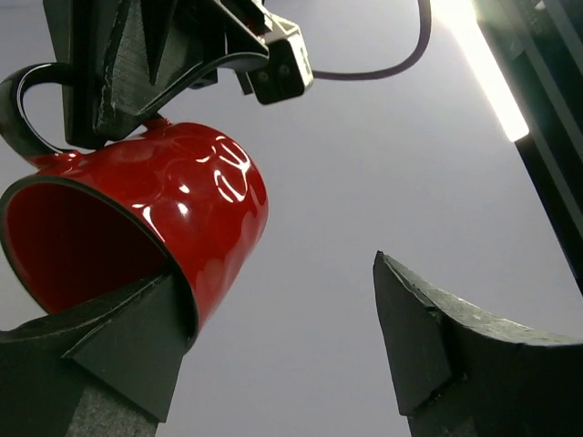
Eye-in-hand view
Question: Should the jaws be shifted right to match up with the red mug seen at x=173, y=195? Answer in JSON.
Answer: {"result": false}

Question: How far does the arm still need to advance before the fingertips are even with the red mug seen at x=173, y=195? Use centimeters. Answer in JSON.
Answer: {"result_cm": 1.0}

